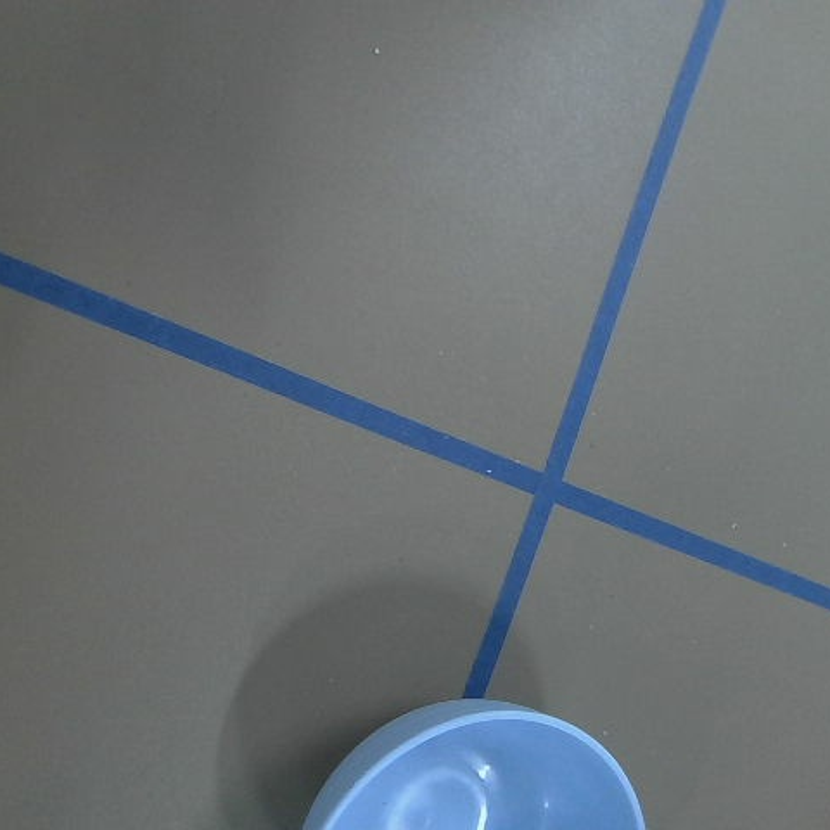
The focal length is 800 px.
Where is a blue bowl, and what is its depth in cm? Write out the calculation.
Location: (462, 765)
Edge pixels: (341, 765), (618, 765)
Size in pixels = 618 - 341 = 277 px
Actual size ≈ 10.3 cm
Distance from the camera = focal length × actual size / size in pixels = 800 × 10.3 / 277 = 29.7 cm
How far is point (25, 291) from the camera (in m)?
0.27
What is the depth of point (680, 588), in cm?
36.5
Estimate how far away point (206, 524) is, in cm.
29.3
